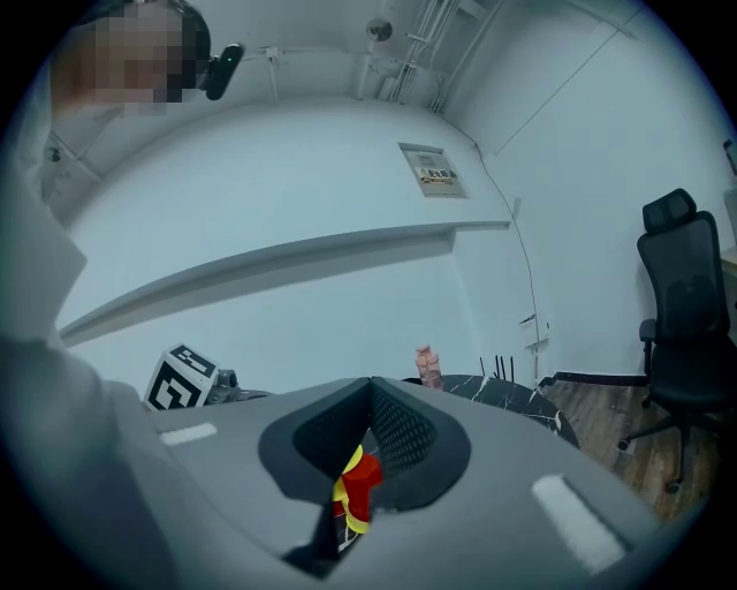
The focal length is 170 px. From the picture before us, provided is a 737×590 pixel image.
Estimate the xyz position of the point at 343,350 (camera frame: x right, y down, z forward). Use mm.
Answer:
(-143, 299, 851)

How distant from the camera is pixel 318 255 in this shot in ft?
3.014

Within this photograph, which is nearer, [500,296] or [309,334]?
[309,334]

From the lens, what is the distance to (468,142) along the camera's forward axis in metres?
1.298

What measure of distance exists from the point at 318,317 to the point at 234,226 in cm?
62.5

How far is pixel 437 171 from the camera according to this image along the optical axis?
112.8 centimetres

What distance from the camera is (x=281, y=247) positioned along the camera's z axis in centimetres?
75.2

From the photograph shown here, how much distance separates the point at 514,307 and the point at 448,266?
58.7 cm

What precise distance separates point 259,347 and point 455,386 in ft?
2.902

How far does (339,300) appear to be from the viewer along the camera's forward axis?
0.898 meters

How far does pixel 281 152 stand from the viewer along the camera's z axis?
0.823 meters

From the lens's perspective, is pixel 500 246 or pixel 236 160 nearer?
pixel 236 160

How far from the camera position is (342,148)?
925 millimetres

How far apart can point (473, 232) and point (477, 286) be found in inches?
15.64

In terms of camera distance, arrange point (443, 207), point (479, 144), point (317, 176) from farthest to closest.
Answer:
point (479, 144)
point (443, 207)
point (317, 176)

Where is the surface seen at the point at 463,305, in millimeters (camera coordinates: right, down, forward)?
(610, 92, 1074)

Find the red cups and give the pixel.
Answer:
[362, 475]

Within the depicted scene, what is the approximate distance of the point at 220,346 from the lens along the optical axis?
2.294 feet
